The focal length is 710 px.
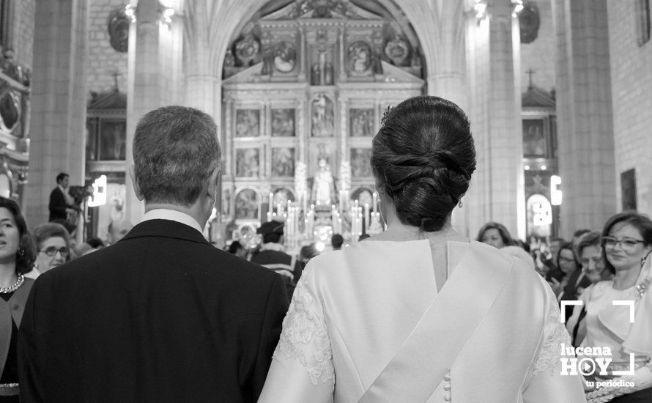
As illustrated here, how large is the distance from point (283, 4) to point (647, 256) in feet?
94.3

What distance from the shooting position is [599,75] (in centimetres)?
1252

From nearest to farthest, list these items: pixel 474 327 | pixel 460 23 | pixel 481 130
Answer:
1. pixel 474 327
2. pixel 481 130
3. pixel 460 23

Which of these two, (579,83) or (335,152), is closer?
(579,83)

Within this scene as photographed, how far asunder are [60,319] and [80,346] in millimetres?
96

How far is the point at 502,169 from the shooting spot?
619 inches

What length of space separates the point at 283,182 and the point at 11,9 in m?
12.8

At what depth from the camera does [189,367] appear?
192 cm

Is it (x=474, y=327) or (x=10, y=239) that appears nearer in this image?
(x=474, y=327)

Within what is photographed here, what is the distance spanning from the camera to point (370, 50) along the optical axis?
3075 cm

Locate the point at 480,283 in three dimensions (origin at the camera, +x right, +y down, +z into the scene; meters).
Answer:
(0.37, 0.20, 1.73)

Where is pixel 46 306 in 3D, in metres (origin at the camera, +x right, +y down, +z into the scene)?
(-0.78, 0.29, 1.99)

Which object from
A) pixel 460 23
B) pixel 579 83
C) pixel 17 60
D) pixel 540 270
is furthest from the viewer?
pixel 460 23

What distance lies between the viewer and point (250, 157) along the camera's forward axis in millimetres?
30156

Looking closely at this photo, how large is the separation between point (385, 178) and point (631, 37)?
1144 cm

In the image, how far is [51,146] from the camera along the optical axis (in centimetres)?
1291

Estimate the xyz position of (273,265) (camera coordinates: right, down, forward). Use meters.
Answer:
(-0.48, 0.59, 6.54)

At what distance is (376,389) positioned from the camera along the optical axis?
170 centimetres

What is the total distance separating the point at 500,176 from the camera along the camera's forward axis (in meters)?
15.7

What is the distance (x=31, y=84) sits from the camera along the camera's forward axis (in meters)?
13.1

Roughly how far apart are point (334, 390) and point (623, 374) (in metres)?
2.41

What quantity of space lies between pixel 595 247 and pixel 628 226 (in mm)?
1766

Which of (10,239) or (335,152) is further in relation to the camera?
(335,152)
